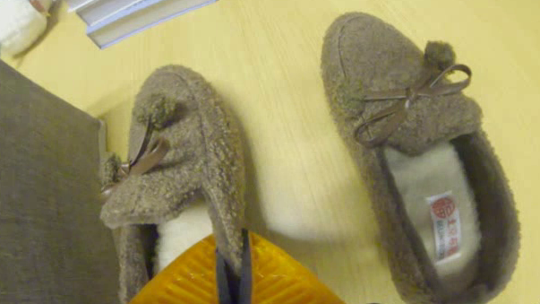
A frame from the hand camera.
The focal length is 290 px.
is pixel <261, 74> behind pixel <9, 220> depth-wise
Answer:
Yep
How far does the camera sit from the light wooden table at <275, 26>? A rough figure will do.
Answer:
~296 millimeters
At what distance from the camera does the white plush toy at <15, 17> appear? A rough figure will do.
Answer:
~294 millimeters
Looking at this photo, what's the depth of pixel <56, 113>? A rough figure will do.
Answer:
~197 millimeters
Checking: how far is pixel <271, 273> from my camera right now? A rough figure will do.
Answer:
~109 millimeters
is pixel <9, 57> further away than 900 millimeters from cam
Answer:
Nope
Find the distance between the light wooden table at <275, 26> and the white plush toy at <15, 17>. A rough figure will do.
Answer:
~432 millimeters
